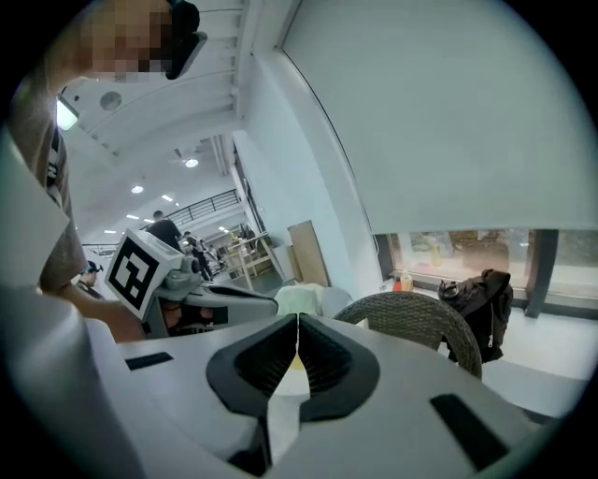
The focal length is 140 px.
depth of the spot at 245,299	5.8 inches.
lens-to-spot at 334,303 distance	39.5 inches.
depth at the spot at 394,161	21.9 inches.
distance from camera to the spot at 399,141	19.3 inches.
